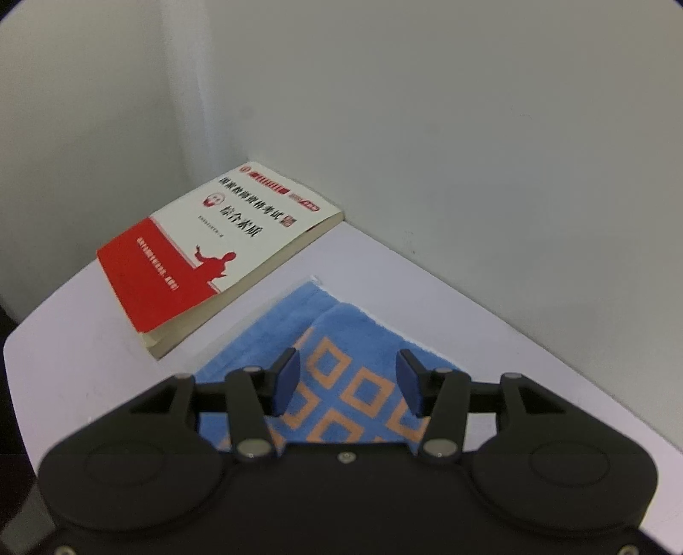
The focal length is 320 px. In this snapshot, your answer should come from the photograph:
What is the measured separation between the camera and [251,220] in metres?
0.37

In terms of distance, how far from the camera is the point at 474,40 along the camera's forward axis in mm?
183

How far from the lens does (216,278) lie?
0.31 m

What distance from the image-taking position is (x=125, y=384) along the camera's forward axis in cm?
24.0

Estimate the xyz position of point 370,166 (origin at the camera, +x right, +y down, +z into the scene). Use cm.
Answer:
(2.5, -13.8, 33.3)

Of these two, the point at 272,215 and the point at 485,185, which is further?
the point at 272,215

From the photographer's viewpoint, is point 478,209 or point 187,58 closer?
point 478,209

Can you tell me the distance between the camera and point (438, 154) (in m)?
0.27

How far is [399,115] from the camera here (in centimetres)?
27.4

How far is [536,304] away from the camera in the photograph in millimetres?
287

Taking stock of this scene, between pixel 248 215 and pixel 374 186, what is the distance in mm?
160

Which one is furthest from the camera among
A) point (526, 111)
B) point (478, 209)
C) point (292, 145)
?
point (292, 145)

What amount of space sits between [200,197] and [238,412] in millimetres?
407

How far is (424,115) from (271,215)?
8.51 inches

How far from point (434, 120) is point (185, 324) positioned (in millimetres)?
306

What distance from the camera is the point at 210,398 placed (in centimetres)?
8.6

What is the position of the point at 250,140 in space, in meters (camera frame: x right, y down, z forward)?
(-0.152, -0.232, 0.436)
